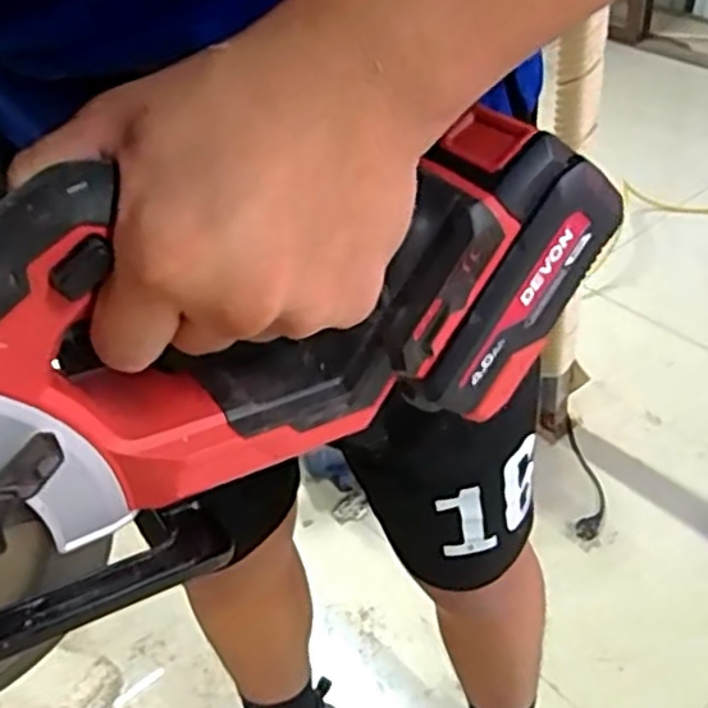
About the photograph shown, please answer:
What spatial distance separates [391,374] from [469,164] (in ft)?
0.28

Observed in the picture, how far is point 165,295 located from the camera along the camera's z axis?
0.745 feet

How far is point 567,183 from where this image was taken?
0.31 m

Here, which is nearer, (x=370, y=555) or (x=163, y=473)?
(x=163, y=473)

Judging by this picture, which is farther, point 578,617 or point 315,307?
point 578,617

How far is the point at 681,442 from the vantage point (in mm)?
1454

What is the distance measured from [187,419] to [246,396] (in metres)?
0.02

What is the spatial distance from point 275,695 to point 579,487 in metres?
0.70

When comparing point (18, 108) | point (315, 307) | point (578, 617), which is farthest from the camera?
point (578, 617)

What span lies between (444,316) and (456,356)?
1.8 cm

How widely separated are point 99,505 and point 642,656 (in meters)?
1.09

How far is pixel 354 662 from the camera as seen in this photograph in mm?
1206

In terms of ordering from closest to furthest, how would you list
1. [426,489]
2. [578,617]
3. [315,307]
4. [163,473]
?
[315,307] < [163,473] < [426,489] < [578,617]

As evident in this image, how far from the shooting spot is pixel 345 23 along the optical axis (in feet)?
0.78

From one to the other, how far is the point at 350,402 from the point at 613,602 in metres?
1.07

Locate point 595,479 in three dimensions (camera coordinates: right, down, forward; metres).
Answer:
(0.435, 0.225, 1.409)

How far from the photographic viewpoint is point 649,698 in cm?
110.0

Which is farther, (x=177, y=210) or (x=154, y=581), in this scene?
(x=154, y=581)

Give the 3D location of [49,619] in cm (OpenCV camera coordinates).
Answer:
(-10.1, 8.9, 27.1)

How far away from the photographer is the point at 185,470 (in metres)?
0.28

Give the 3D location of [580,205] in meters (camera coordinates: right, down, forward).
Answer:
(0.090, -0.058, 0.318)

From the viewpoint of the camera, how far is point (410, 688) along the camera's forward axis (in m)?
1.17

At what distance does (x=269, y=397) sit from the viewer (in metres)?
0.30
